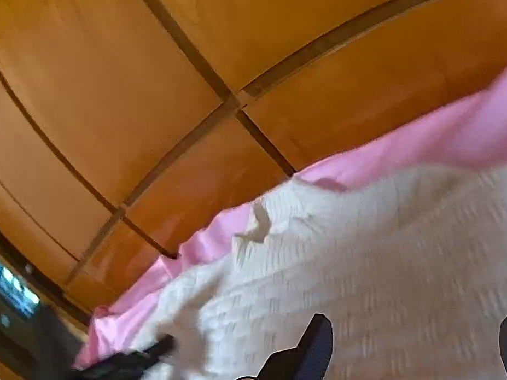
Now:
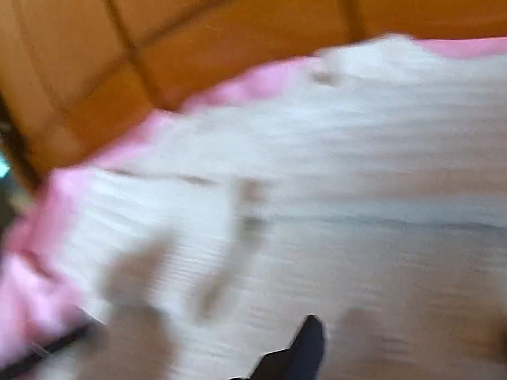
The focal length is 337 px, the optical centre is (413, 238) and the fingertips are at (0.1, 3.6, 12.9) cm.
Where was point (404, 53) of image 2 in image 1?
[303, 199]
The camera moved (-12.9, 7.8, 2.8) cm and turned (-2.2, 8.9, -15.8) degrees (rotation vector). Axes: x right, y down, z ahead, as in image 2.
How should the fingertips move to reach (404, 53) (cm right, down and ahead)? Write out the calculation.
Same point in image 1: (303, 199)
Lens distortion: noticeable, but triangulation still works here
Corrected for the turn = (303, 199) rotated by (2.2, -8.9, 15.8) degrees = (259, 145)
Shift in x = 259 − 404 = -145 px
Pixels from centre = 259 − 413 = -154 px
Depth = (focal length × move right − pixels from centre × move ahead) ÷ shift = (337 × (-12.9) − (-154) × 2.8) ÷ (-145) = (-4347.3 − (-431.2)) ÷ (-145) = -3916.1 ÷ (-145) = 27.0 cm
Right of the camera ≈ -0.8 cm
Down from the camera ≈ -16.5 cm
Offset = (right, down, depth) − fingertips = (-0.8, -16.5, 27.0) − (0.1, 3.6, 12.9) = (-0.9, -20.1, 14.1) cm
Would the fingertips close on that exact spot? no
